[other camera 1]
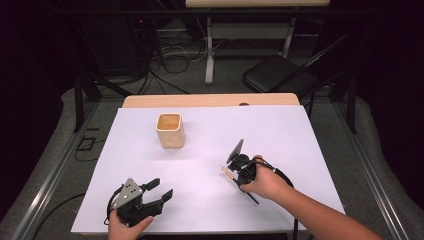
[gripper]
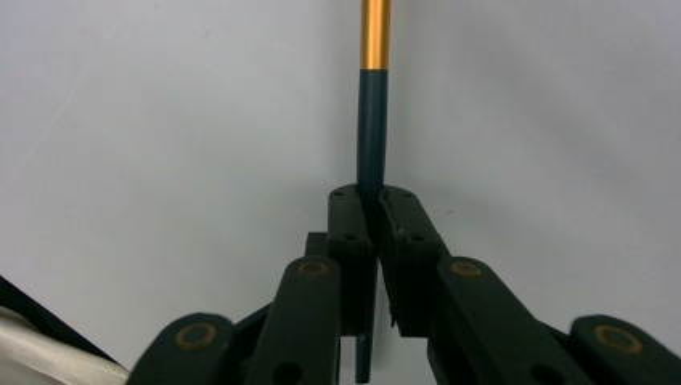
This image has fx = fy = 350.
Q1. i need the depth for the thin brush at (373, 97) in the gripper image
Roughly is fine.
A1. 8 centimeters

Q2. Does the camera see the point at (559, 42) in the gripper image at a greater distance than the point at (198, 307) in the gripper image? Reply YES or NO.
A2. NO

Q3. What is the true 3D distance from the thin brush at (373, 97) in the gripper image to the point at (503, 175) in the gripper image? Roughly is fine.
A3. 6 centimeters

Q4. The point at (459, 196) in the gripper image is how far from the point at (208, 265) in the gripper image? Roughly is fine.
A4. 9 centimeters

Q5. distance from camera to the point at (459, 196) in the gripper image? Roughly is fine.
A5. 11 centimeters

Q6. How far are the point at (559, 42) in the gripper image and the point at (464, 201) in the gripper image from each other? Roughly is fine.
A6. 5 centimeters

